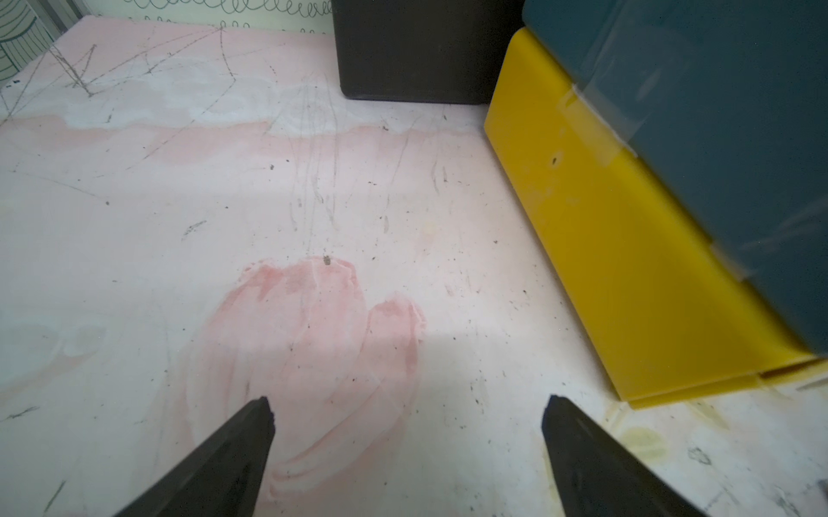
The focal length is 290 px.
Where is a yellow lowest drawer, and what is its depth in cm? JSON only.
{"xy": [688, 338], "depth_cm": 11.2}
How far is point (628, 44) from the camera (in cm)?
12.8
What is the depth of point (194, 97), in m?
0.243
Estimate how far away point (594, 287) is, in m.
0.149
